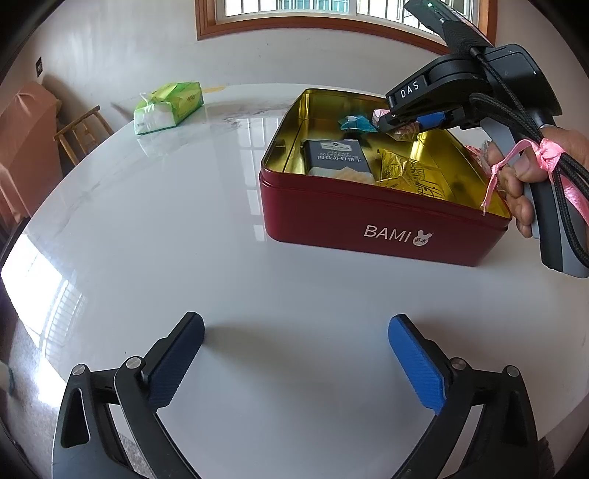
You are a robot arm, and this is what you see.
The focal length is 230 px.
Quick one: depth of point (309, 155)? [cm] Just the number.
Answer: 18
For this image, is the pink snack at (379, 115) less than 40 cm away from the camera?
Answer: yep
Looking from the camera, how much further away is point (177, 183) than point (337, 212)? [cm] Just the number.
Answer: 7
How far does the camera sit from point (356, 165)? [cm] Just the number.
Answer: 18
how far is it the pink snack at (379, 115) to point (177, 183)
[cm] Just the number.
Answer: 22
